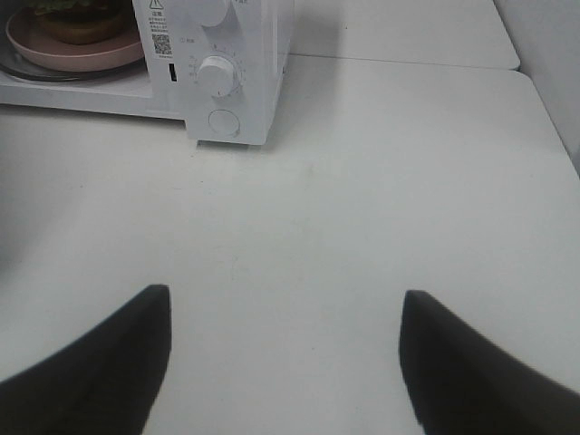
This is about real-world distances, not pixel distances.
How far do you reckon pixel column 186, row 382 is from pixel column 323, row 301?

Approximately 5.2 in.

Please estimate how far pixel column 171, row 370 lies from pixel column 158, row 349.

Approximately 11.1 in.

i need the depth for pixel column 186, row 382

Approximately 13.9 in.

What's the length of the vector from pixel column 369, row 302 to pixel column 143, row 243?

Approximately 8.7 in.

